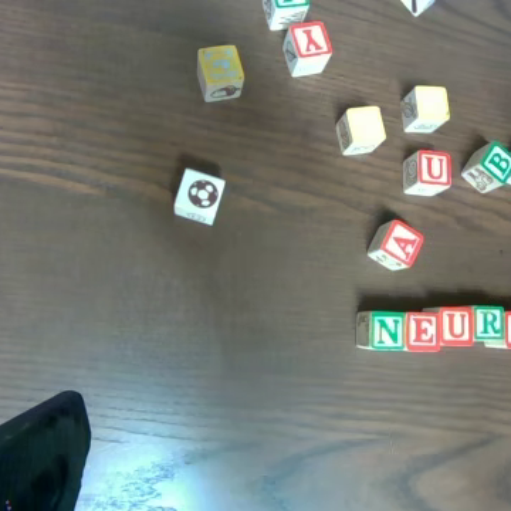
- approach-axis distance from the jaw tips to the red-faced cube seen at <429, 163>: 31 cm
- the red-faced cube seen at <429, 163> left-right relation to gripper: right
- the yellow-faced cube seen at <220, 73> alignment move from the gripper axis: left by 6 cm, then up by 4 cm
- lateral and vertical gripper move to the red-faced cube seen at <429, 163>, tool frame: right by 11 cm, then down by 3 cm
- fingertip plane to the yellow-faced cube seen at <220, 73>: 31 cm
